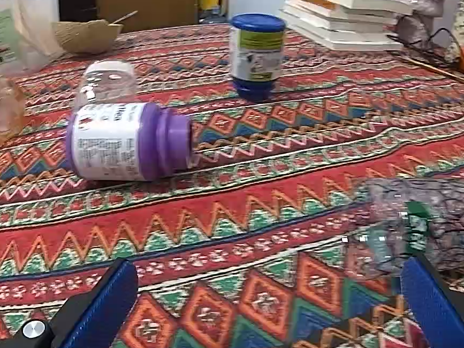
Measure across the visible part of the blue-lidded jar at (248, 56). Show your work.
Real size ≈ 5.7 cm
Edges: (230, 56), (281, 58)
Size in the image = √((281 - 230)² + (58 - 56)²) = 51 px
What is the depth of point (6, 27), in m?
0.411
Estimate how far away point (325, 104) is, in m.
0.397
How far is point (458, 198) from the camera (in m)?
0.172
